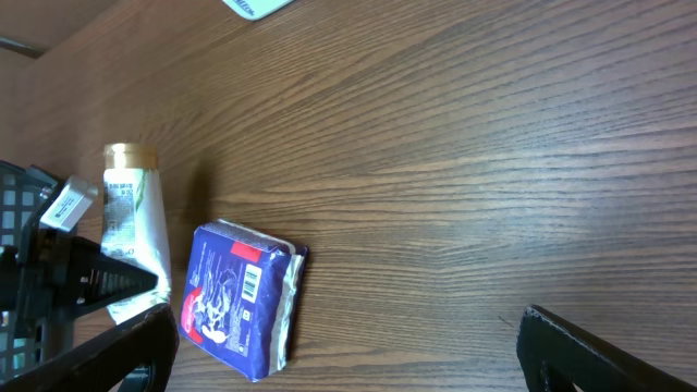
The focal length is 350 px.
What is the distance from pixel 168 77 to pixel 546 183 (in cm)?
51.2

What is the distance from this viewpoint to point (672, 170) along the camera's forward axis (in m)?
0.229

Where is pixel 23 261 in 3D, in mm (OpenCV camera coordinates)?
(-270, 57, 294)

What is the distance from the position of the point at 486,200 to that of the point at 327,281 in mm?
171

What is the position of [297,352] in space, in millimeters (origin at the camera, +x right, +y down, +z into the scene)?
(-49, 164, 367)

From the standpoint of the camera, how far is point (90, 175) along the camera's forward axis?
616mm

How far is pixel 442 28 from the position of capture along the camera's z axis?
0.315 metres

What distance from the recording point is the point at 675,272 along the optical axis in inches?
8.86

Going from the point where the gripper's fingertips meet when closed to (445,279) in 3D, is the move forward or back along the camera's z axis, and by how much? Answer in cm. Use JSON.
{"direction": "forward", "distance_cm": 20.2}

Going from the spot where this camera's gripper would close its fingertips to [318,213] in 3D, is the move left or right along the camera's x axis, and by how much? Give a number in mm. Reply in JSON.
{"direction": "left", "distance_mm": 27}

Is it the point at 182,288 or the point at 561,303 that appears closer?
the point at 561,303

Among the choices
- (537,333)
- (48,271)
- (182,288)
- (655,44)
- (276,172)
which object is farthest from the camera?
(182,288)

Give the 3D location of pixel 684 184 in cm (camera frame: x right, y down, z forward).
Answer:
(21.9, -0.6, 22.6)

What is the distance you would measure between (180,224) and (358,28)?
0.340 m

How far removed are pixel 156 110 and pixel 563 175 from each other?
1.750ft

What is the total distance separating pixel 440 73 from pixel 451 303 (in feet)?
0.652

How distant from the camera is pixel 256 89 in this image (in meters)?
0.426

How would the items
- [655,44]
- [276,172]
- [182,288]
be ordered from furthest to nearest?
1. [182,288]
2. [276,172]
3. [655,44]

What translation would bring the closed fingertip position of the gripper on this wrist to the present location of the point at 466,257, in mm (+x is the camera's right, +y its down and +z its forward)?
(100, 17, 195)

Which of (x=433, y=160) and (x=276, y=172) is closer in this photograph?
(x=433, y=160)

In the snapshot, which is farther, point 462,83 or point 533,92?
point 462,83

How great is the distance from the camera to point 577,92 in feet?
0.850

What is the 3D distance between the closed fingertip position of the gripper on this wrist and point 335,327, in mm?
270

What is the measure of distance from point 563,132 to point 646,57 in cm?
6.8

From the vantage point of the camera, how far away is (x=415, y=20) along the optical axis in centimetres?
32.9

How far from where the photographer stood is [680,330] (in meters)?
0.222

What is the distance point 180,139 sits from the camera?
0.494 meters
